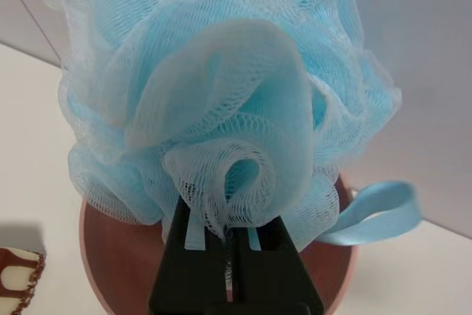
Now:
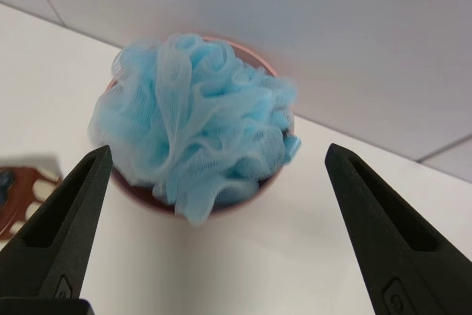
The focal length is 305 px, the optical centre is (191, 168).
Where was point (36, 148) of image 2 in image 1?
[15, 214]
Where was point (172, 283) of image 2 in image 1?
out of view
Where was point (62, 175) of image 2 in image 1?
[46, 254]
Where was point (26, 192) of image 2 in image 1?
out of view
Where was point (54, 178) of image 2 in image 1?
[32, 258]
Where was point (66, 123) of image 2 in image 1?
[55, 184]
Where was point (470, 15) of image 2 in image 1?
out of view
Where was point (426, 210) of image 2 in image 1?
out of view
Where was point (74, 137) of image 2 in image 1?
[63, 201]
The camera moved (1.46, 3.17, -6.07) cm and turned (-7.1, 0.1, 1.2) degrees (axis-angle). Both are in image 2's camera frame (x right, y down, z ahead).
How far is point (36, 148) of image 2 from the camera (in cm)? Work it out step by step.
Match in image 1: (15, 214)
Lens distortion: small
Corrected for the turn = (15, 214) rotated by (7.1, -0.1, -1.2) degrees = (17, 180)
Parallax in y = 180 - 148 = 32 px
Pixels from centre = 180 - 168 = 12 px
Depth = (focal length · move down - pixels from centre · move ahead) / parallax = (305 · 3.17 - 12 · (-6.07)) / 32 = (966.85 - (-72.84)) / 32 = 1039.69 / 32 = 32.5 cm
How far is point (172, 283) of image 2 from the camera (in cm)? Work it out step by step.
Match in image 1: out of view, so can't triangulate
Depth ≈ 27.1 cm
